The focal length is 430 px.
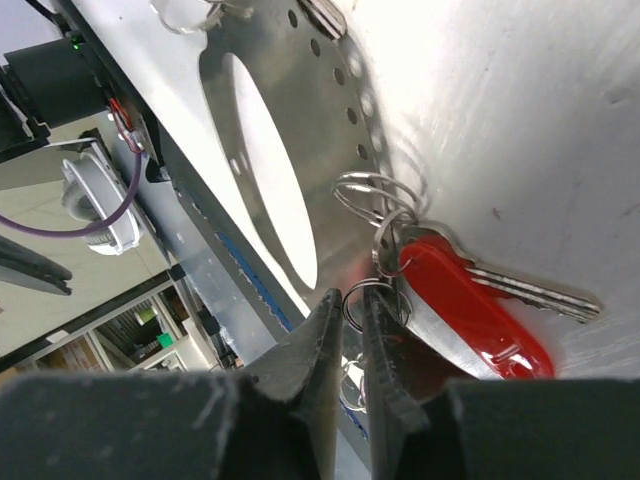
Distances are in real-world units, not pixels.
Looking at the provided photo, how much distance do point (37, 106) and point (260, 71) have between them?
1.051 feet

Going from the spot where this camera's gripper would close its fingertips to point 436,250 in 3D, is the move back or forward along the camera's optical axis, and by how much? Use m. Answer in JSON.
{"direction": "back", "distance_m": 0.042}

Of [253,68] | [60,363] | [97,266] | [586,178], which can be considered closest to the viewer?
[586,178]

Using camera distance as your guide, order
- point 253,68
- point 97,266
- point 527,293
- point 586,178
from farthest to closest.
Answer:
1. point 97,266
2. point 253,68
3. point 527,293
4. point 586,178

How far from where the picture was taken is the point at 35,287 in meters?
0.159

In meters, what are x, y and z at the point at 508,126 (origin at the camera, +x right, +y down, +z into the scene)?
(0.033, -0.020, 0.073)

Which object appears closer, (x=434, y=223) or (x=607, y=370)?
(x=607, y=370)

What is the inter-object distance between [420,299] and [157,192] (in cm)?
48.5

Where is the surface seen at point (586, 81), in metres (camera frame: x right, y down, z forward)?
(0.038, -0.022, 0.058)

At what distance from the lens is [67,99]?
382mm

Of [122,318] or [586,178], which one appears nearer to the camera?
[586,178]

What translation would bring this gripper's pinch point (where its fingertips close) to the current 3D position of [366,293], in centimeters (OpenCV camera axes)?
(0.3, -0.2, -1.4)

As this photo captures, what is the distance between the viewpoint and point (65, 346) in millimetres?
2468

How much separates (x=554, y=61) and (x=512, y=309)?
5.6cm

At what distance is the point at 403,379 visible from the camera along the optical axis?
70 millimetres

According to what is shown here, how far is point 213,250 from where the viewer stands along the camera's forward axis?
0.406 meters

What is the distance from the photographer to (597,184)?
2.51 inches

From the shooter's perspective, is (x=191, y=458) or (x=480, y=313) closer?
(x=191, y=458)

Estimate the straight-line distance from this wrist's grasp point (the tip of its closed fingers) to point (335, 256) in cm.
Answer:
1.9

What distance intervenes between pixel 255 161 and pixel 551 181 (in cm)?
13.6

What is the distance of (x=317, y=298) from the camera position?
0.204 metres

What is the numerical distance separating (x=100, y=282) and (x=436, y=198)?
111.37 inches

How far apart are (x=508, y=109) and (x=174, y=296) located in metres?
2.920

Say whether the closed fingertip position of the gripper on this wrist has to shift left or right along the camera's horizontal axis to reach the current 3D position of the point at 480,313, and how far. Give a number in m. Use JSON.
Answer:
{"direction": "right", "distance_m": 0.028}

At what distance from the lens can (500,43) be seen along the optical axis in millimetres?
67

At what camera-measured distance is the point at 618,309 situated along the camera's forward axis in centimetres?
7.1

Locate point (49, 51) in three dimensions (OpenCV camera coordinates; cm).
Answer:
(-22.1, -15.5, 37.3)
